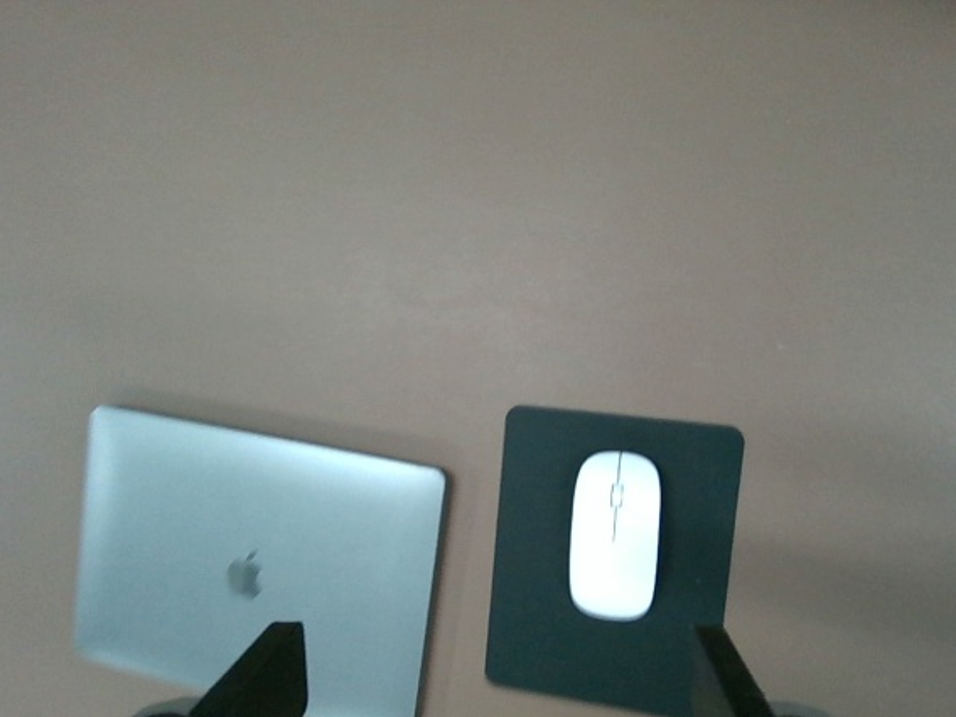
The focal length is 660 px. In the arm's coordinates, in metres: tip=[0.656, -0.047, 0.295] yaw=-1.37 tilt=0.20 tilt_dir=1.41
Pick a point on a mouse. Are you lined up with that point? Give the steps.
Mouse: pixel (617, 488)
Where the gripper would land: (601, 497)
Error right in the picture: about 0.011 m
Error up in the picture: about 0.006 m
Picture right, in the arm's axes = (cos(yaw), sin(yaw)) = (cos(-1.37), sin(-1.37)) = (0.199, -0.980)
Picture up, in the arm's axes = (-sin(yaw), cos(yaw)) = (0.980, 0.199)
Move = error right * picture right + error up * picture up = 0.011 * (0.199, -0.980) + 0.006 * (0.980, 0.199) = (0.008, -0.010) m
Goal = tip + move = (0.656, -0.047) + (0.008, -0.010) = (0.664, -0.057) m
Length of the move = sqrt(0.008^2 + (-0.010)^2) = 0.013 m
Lined up (within 0.02 m)? 0.013 < 0.02, so yes
